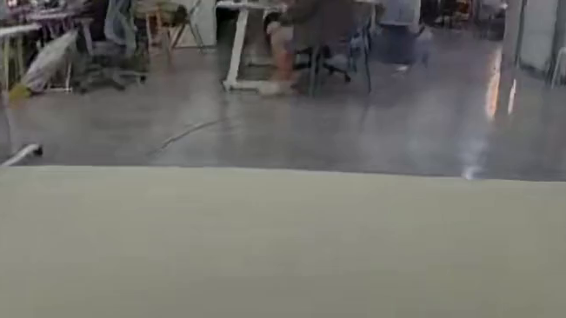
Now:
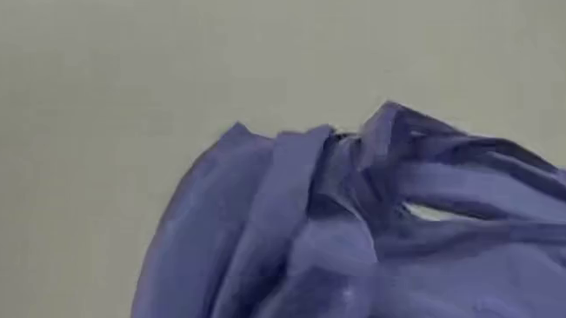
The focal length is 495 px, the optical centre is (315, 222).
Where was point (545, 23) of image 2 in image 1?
out of view
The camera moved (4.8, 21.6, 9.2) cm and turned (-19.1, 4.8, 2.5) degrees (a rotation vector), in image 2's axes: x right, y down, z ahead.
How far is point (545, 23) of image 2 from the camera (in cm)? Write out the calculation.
Match in image 1: out of view, so can't triangulate
Estimated depth ~ 56.0 cm
